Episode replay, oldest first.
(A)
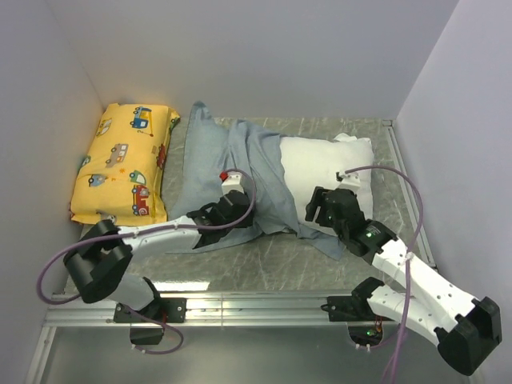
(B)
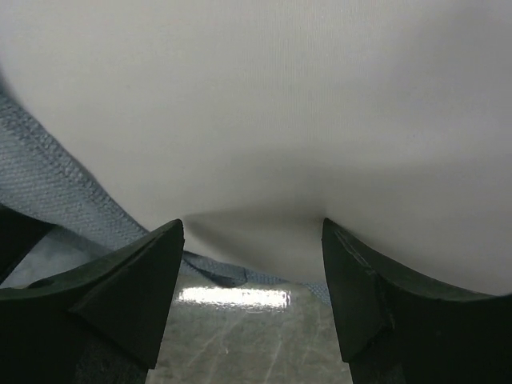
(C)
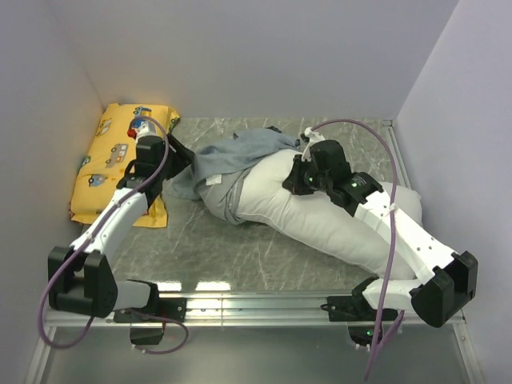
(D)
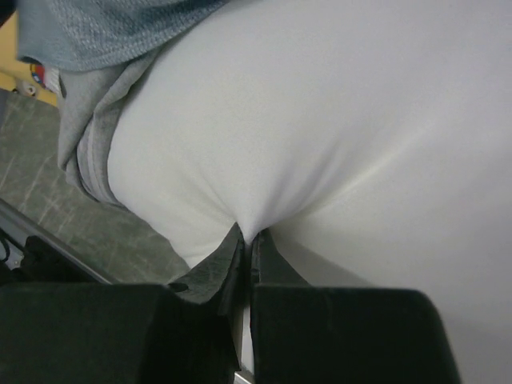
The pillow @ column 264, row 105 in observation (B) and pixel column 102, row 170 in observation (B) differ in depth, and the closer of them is the pillow @ column 264, row 105 in observation (B).
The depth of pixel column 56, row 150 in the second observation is 14.5 cm.
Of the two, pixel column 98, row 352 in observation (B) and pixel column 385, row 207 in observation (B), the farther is pixel column 385, row 207 in observation (B).
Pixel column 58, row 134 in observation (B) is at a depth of 14.2 cm.
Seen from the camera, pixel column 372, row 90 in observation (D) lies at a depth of 12.8 cm.
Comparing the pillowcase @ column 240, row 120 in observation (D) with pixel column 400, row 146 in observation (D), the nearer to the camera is pixel column 400, row 146 in observation (D).
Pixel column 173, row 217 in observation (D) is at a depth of 17.4 cm.
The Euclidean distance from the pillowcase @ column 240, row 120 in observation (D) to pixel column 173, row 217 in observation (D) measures 6.7 cm.
